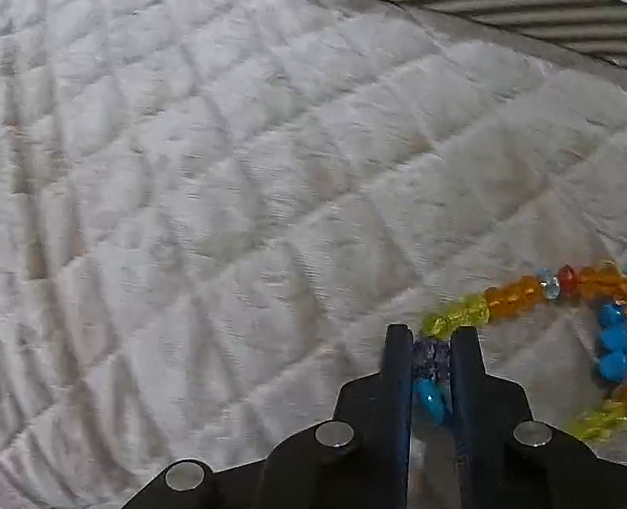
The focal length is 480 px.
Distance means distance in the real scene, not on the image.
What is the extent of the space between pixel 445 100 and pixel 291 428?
0.124m

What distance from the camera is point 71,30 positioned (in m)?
0.197

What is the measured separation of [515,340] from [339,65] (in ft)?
0.389

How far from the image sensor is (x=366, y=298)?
14.1cm

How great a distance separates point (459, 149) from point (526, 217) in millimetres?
33

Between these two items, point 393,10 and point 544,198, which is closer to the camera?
point 544,198

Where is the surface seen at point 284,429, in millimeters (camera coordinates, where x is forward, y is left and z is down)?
(130, 10, 48)

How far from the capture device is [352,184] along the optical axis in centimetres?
15.5

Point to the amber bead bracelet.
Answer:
(517, 298)

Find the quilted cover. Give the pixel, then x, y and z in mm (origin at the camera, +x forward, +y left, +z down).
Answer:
[119, 153], at (167, 74, -35)

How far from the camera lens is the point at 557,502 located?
0.059 m

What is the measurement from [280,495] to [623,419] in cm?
10.9

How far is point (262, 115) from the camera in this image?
0.168 meters

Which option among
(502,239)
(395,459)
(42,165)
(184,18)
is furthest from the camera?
(184,18)

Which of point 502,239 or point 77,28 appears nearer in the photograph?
point 502,239

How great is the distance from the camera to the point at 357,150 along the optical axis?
160 mm

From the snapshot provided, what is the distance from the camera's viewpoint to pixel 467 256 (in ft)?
0.472

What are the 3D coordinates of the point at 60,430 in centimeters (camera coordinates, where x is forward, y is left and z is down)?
(13.6, 8.6, 5.6)

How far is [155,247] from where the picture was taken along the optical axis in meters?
0.152
